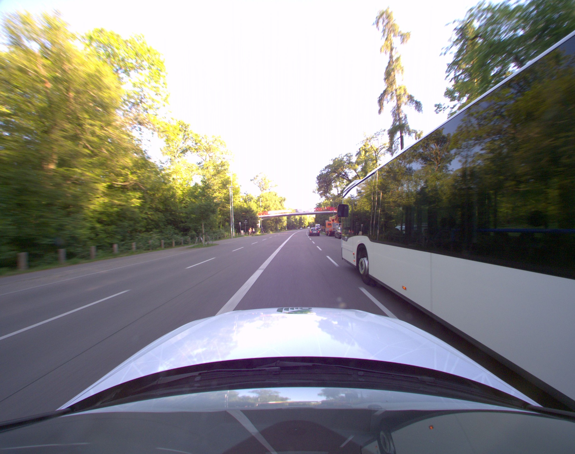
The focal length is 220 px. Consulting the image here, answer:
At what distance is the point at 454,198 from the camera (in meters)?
5.76

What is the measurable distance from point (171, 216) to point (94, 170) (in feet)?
38.5

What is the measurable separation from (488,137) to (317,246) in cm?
1487

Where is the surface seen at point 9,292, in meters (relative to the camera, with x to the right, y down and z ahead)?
(-7.37, 1.74, 5.63)

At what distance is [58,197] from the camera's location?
11342 mm

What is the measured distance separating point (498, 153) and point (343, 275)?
14.9 ft

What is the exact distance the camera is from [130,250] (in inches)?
615

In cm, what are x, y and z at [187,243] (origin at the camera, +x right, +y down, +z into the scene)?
(-1123, 190, 2319)

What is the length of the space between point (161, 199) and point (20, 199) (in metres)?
13.3

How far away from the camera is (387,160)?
457 cm

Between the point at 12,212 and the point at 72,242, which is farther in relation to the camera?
the point at 72,242

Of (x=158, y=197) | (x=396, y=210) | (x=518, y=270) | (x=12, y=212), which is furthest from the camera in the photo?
(x=158, y=197)

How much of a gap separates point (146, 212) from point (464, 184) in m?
24.6

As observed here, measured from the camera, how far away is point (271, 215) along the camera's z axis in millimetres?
64761

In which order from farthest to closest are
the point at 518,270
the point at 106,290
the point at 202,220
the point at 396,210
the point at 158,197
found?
the point at 158,197, the point at 202,220, the point at 106,290, the point at 396,210, the point at 518,270

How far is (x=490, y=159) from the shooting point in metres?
3.80

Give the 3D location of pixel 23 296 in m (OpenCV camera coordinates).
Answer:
(-6.57, 1.70, 5.27)

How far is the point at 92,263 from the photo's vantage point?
37.9 ft

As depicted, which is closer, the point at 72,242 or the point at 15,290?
the point at 15,290

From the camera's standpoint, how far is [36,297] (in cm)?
512

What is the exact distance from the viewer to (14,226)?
8.76 meters

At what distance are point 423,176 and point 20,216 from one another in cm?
1589

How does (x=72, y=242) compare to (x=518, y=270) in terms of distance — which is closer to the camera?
(x=518, y=270)
